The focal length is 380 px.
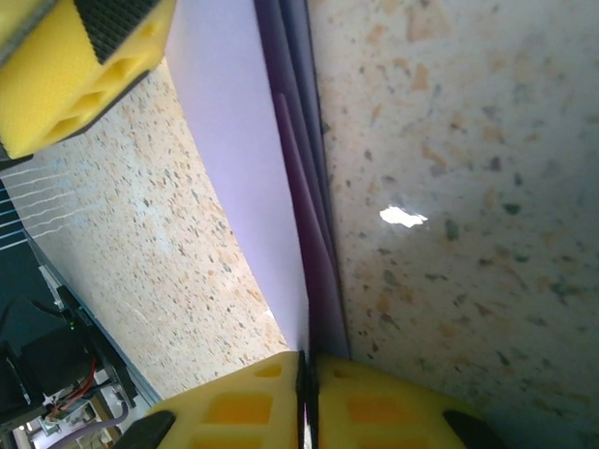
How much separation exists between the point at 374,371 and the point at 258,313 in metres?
0.04

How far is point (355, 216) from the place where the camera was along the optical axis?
0.216 ft

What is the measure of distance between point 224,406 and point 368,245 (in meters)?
0.04

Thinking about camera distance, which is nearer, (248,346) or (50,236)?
(248,346)

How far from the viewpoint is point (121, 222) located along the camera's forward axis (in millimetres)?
175

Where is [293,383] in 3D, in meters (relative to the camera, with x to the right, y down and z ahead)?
(-0.001, 0.030, 0.072)

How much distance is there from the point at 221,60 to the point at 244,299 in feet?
0.22

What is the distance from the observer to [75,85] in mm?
73

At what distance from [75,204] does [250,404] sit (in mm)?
216

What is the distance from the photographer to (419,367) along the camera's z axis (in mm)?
69

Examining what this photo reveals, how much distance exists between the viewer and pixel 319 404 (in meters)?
0.06

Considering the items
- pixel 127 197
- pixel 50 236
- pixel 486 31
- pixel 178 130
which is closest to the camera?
pixel 486 31

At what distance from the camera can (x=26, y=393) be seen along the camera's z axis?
1.221 ft

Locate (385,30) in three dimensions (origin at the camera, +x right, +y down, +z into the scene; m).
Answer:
(0.011, -0.025, 0.049)

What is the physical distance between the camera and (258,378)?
0.07 meters

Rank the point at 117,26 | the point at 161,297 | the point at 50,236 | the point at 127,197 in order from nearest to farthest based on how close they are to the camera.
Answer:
the point at 117,26 → the point at 127,197 → the point at 161,297 → the point at 50,236

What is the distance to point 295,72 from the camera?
61 mm

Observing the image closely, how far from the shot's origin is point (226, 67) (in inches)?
2.71

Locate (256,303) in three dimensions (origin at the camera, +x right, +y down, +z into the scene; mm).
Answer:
(-12, 22, 106)

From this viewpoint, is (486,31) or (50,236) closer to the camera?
(486,31)

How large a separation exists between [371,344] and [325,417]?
0.02 metres

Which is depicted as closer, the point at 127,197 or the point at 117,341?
the point at 127,197

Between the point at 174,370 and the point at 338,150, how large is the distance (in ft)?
0.65
